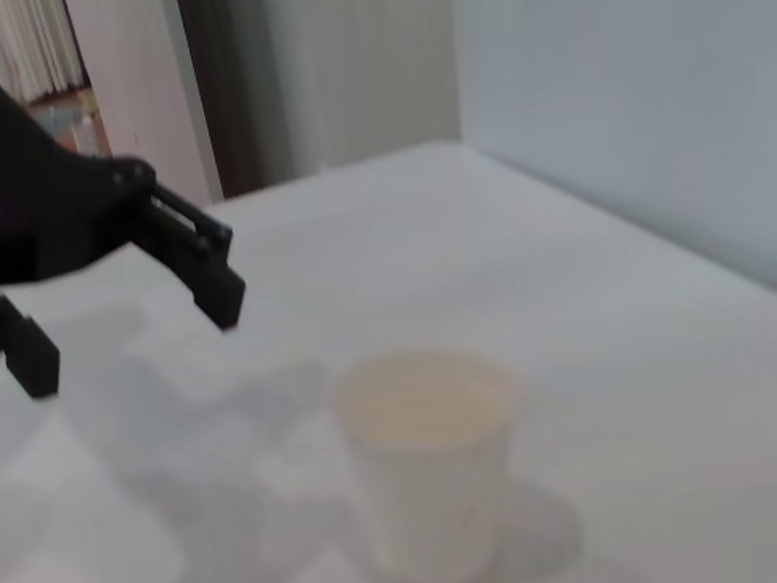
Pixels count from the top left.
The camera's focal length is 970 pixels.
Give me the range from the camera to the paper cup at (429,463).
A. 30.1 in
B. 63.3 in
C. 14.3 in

C

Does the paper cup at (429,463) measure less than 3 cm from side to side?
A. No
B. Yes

A

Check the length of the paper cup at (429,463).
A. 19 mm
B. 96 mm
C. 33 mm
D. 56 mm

B

